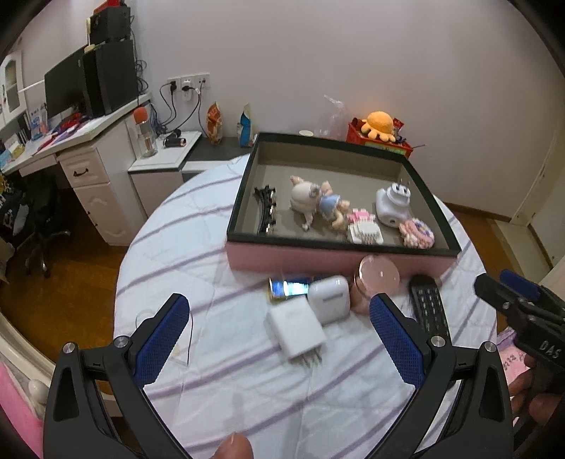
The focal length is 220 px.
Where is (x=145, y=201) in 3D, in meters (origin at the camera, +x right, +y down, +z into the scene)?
(-0.726, -0.169, 1.033)

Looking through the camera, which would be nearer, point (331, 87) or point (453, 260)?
point (453, 260)

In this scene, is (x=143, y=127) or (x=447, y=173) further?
(x=447, y=173)

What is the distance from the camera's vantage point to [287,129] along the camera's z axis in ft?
3.734

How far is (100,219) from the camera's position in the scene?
35.48 inches

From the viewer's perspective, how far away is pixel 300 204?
26.7cm

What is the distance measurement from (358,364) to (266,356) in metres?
0.090

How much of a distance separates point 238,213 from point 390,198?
20.6 cm

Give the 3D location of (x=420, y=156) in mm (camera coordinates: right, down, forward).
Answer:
(983, -525, 1198)

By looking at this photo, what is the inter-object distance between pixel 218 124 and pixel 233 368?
1135 millimetres

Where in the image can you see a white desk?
(92, 141)

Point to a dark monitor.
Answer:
[64,87]

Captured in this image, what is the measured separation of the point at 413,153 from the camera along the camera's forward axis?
1.189 meters

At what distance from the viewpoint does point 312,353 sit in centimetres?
18.2

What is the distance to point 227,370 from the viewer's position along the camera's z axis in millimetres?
164

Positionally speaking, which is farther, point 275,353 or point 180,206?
point 180,206

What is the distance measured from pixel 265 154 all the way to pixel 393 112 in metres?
1.091

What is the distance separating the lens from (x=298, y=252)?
0.211 meters

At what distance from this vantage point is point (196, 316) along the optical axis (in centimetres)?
19.6
